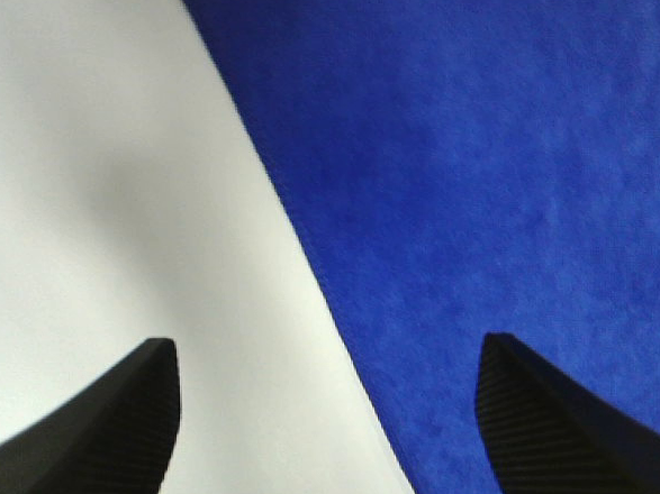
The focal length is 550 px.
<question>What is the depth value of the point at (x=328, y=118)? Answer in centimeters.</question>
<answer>23.5cm.</answer>
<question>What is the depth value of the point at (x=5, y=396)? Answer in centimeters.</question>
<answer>22.9cm.</answer>
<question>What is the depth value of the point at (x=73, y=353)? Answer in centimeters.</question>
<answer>23.2cm.</answer>
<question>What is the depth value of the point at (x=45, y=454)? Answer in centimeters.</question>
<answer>7.5cm.</answer>
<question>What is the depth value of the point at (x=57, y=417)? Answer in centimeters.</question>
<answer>8.5cm.</answer>
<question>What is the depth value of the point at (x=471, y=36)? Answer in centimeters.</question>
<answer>24.2cm.</answer>
